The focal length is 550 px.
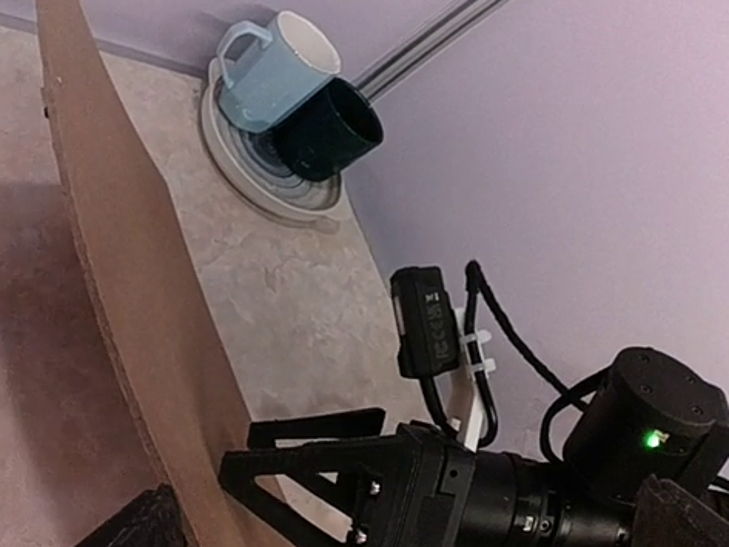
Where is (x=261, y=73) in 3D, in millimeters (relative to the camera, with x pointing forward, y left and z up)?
(470, 96, 182)

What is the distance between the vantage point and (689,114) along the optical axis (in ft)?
1.62

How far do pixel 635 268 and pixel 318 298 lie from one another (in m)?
0.33

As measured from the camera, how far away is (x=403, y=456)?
0.20 meters

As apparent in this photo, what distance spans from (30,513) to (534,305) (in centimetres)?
52.9

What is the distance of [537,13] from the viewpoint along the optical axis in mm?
594

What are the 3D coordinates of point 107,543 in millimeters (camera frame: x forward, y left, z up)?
(74, 42, -43)

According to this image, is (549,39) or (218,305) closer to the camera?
(218,305)

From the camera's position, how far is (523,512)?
0.23 meters

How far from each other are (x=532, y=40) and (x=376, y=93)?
0.742 ft

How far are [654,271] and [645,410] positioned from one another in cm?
37.1

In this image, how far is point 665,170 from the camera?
512mm

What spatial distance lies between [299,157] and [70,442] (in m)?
0.37

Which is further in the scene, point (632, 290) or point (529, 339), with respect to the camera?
point (529, 339)

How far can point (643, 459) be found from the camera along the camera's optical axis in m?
0.21

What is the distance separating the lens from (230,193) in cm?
49.3

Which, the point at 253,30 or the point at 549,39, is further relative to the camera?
the point at 549,39

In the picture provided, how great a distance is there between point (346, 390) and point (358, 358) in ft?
0.15

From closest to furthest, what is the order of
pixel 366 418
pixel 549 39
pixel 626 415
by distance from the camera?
pixel 626 415 < pixel 366 418 < pixel 549 39

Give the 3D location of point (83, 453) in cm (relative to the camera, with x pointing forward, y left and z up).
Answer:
(28.3, 16.7, -10.7)

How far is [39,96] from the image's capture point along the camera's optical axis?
1.184ft

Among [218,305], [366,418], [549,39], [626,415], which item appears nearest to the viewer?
[626,415]

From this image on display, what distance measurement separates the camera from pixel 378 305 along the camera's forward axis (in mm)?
595
